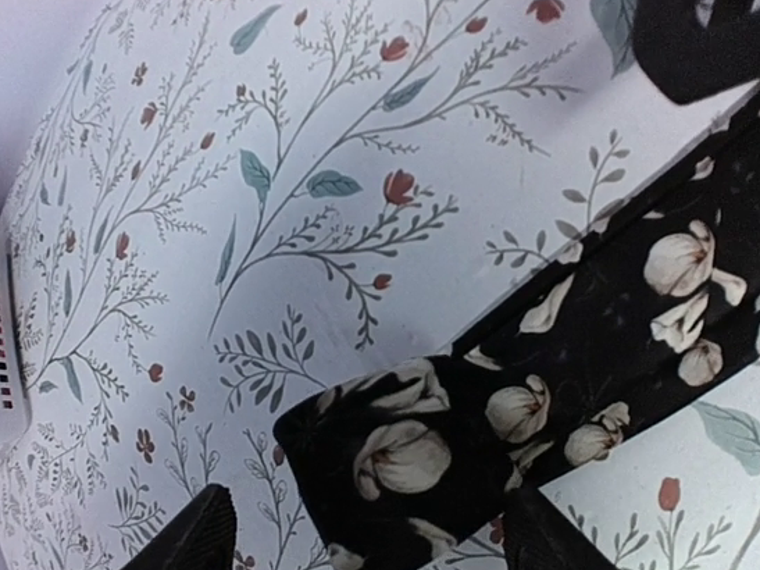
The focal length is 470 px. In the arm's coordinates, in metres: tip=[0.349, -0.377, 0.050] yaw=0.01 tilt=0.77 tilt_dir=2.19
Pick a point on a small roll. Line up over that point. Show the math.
Small roll: pixel (407, 460)
Going straight down, the gripper lands at: (369, 509)
Gap right in the image: about 0.012 m
Gap up in the image: about 0.015 m
Image right, in the arm's axes = (cos(yaw), sin(yaw)) = (cos(0.01), sin(0.01)) = (1.000, 0.010)
Image up, in the arm's axes = (-sin(yaw), cos(yaw)) = (-0.010, 1.000)
Move = gap right * image right + gap up * image up = 0.012 * (1.000, 0.010) + 0.015 * (-0.010, 1.000) = (0.012, 0.015) m
Goal = tip + move = (0.349, -0.377) + (0.012, 0.015) = (0.361, -0.362) m
Distance to move = sqrt(0.012^2 + 0.015^2) = 0.019 m
Lined up to begin with (within 0.02 m)? 0.019 < 0.02, so yes
